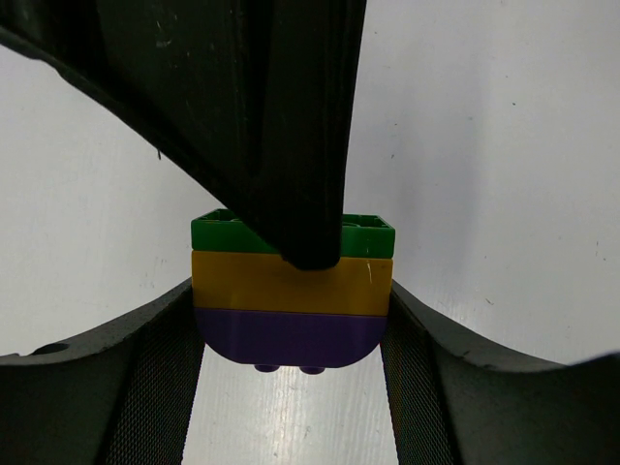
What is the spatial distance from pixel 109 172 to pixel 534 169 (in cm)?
35.5

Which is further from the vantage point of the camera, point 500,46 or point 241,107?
point 500,46

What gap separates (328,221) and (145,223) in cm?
27.0

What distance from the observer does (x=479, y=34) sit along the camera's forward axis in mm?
306

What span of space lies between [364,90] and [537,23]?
14.7 centimetres

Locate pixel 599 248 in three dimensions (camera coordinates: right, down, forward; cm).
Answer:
(22.2, 1.0, 28.7)

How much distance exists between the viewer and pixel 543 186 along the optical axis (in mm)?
294

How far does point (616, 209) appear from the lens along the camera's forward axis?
0.287 m

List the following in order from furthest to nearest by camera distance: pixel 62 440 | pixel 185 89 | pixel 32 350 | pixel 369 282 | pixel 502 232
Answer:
1. pixel 32 350
2. pixel 502 232
3. pixel 369 282
4. pixel 185 89
5. pixel 62 440

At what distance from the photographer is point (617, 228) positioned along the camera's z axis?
28.6cm

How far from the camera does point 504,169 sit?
0.298 metres

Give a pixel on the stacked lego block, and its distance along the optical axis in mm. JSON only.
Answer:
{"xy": [291, 291], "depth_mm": 120}

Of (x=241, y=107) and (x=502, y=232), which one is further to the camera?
(x=502, y=232)

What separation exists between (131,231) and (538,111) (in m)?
0.350

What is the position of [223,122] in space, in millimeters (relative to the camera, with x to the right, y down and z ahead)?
(-20, -26, 87)

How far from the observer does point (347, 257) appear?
0.388 ft

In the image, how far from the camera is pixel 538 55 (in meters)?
0.300

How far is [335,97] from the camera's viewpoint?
0.275 feet
